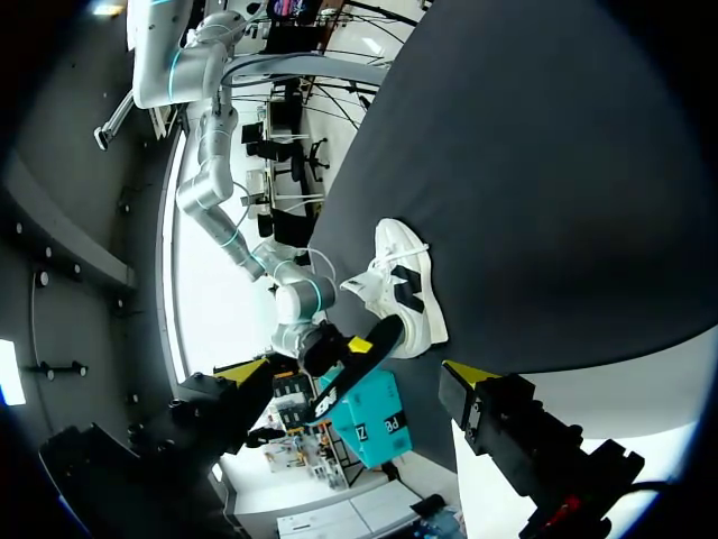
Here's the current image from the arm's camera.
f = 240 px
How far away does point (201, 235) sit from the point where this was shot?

Around 10.4 ft.

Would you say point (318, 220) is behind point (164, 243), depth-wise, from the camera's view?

Nope.

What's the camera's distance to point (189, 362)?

Around 8.6 ft.

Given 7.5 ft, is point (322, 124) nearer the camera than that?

Nope.

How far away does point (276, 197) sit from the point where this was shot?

Around 11.1 ft.

